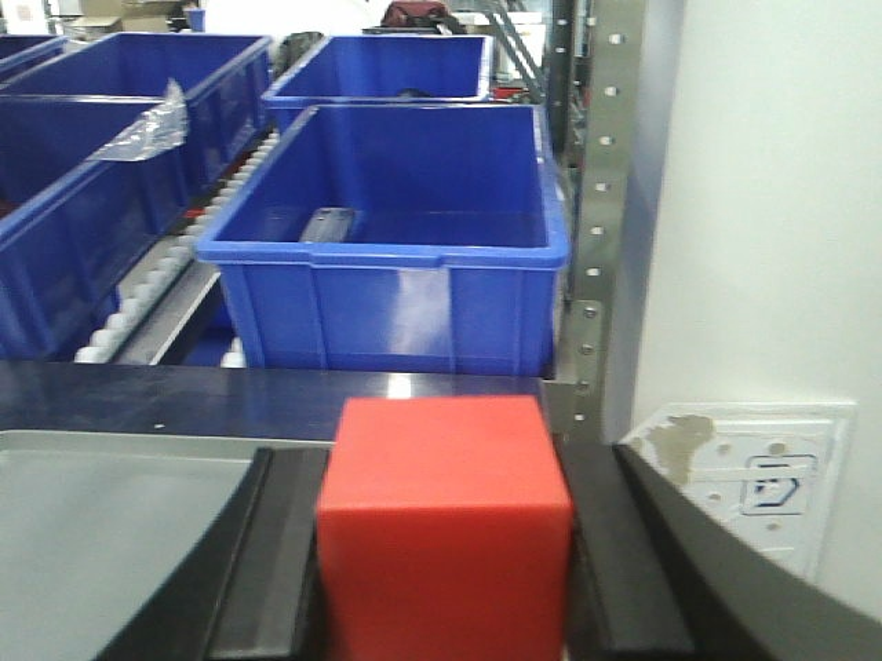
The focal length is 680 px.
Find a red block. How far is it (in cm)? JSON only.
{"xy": [441, 523], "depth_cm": 8.5}
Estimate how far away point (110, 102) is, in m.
1.041
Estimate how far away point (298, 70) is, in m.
1.155
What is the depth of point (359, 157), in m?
1.040
